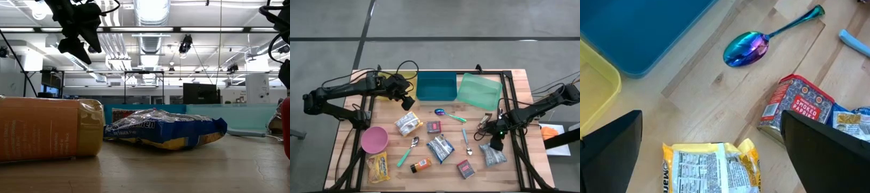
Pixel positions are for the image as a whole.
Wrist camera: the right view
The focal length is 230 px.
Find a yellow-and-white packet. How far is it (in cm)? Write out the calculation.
Pixel: (711, 169)
Edge pixels: (663, 173), (759, 171)
Span in the image = sqrt((759 - 663)**2 + (173 - 171)**2) = 96 px
Real span ~ 11.2 cm
Distance from the camera = focal length * real span / span in the image = 230 * 11.2 / 96 = 26.8 cm
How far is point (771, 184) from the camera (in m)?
0.296
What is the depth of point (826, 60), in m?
0.361
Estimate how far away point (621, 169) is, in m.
0.083
